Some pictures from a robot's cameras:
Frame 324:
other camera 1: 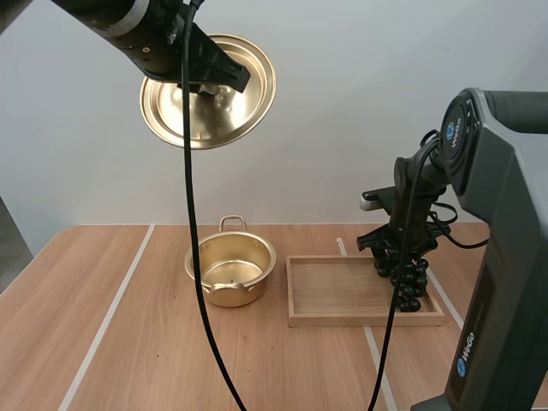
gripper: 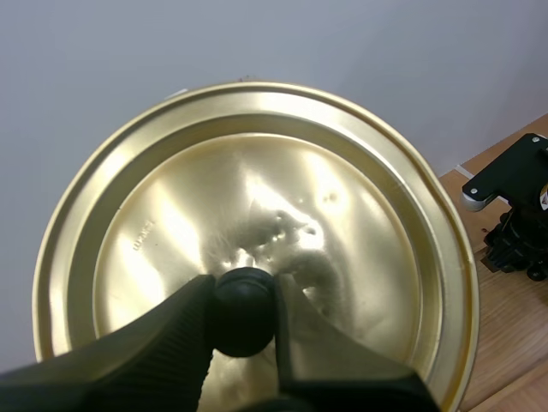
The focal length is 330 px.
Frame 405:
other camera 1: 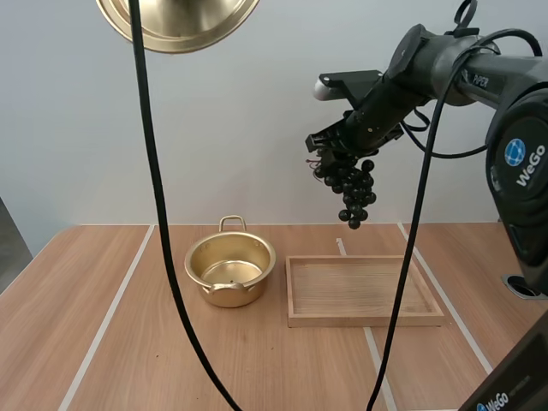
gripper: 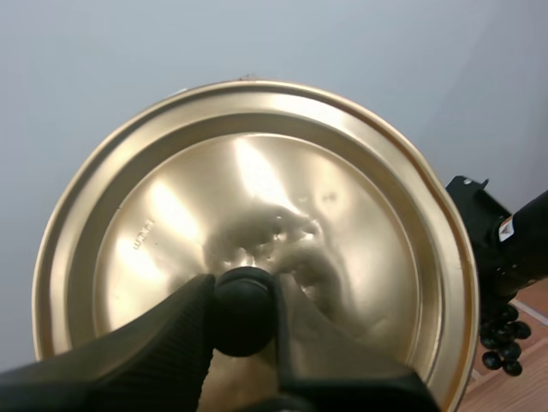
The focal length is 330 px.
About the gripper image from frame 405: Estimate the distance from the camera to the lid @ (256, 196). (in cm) 14.1cm
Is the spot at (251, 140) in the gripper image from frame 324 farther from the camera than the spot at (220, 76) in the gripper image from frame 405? no
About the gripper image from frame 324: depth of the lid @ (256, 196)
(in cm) 14.4cm
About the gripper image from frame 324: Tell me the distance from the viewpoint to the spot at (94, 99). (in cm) 28.3cm
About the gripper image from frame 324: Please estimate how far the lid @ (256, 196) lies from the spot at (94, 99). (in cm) 22.1cm
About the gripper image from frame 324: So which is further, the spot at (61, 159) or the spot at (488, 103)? the spot at (488, 103)
